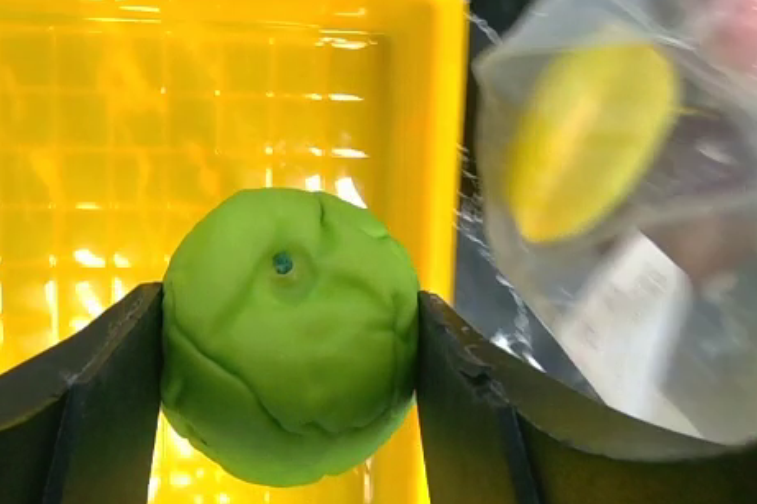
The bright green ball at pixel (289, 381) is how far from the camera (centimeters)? The depth is 10.9 cm.
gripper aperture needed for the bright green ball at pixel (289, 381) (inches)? Probably around 1.9 in.
